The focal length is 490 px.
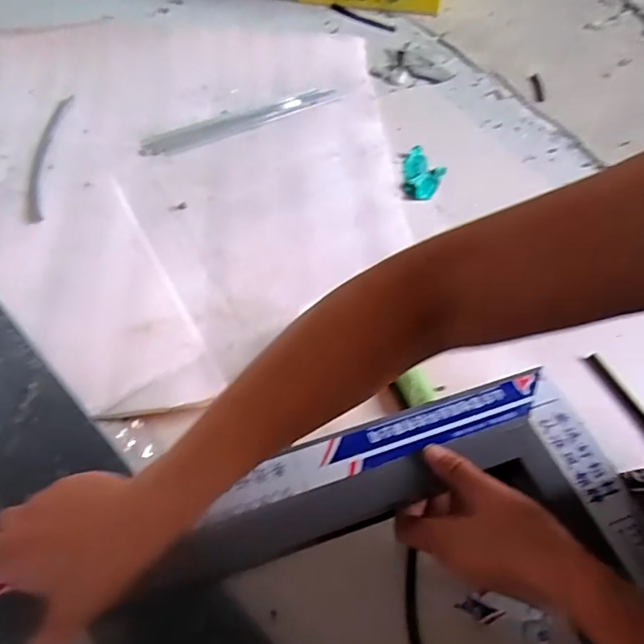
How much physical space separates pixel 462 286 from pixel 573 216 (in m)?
0.062

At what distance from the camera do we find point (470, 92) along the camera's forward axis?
961mm

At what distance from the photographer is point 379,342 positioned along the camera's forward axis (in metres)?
0.302

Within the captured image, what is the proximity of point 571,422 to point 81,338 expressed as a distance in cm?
52.8

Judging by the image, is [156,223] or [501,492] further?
[156,223]

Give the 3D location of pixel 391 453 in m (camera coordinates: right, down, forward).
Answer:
(0.052, 0.103, 0.387)

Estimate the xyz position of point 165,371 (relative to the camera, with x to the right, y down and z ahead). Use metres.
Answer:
(-0.185, 0.058, 0.560)

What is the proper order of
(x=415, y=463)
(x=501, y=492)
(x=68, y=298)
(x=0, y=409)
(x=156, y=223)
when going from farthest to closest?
1. (x=156, y=223)
2. (x=68, y=298)
3. (x=0, y=409)
4. (x=415, y=463)
5. (x=501, y=492)

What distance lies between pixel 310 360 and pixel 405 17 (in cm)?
108.6

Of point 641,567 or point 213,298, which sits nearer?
point 641,567

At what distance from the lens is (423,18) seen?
1.133m

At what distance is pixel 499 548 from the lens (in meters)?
0.319

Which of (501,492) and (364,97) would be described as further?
(364,97)

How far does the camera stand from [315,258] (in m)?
0.663

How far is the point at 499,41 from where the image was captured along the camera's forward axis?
42.07 inches

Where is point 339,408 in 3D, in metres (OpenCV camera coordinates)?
(0.010, 0.056, 0.318)

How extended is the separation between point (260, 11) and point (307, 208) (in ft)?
2.372

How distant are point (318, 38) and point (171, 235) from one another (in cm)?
52.6

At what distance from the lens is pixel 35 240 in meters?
0.658

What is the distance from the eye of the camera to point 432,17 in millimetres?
1131

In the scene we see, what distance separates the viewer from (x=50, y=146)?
785mm

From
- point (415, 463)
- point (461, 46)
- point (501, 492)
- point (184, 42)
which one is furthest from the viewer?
point (461, 46)

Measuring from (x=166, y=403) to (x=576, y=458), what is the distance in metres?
0.393
